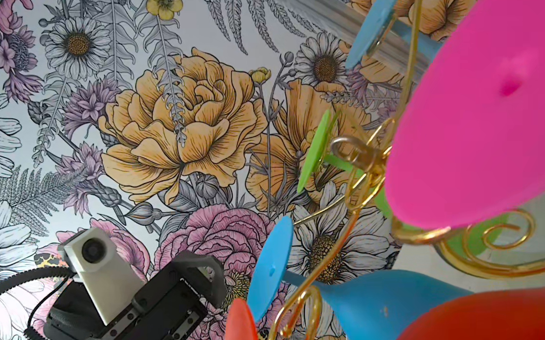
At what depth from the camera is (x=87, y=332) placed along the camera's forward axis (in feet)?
1.070

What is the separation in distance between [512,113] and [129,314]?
325 mm

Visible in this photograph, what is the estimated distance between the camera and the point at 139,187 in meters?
0.699

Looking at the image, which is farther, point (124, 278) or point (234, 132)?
point (234, 132)

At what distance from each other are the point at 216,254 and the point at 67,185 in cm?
34.1

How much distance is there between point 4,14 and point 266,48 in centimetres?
52.1

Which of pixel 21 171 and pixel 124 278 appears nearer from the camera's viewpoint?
pixel 124 278

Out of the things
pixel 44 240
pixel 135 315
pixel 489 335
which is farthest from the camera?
pixel 44 240

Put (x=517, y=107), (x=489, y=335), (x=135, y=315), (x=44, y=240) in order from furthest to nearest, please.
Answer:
(x=44, y=240) → (x=135, y=315) → (x=489, y=335) → (x=517, y=107)

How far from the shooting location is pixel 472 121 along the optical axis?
0.081 m

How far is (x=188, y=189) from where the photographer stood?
71.1 cm

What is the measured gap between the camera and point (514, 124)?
0.068m

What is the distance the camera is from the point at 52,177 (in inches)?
26.80

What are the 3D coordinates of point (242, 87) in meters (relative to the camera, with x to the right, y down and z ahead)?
(-0.066, -0.158, 0.738)

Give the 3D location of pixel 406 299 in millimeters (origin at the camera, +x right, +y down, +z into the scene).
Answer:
(95, 87, 224)

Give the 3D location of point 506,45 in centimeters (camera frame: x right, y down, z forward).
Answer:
(5.4, -2.6, 8.3)

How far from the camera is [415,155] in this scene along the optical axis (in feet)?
0.320

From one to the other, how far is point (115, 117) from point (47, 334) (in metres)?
0.465

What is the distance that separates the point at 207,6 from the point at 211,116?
20.8cm

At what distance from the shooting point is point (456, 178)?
0.075 meters

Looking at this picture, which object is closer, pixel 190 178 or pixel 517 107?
pixel 517 107

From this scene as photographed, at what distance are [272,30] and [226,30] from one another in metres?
0.098

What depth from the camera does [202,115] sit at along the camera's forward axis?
0.724 meters
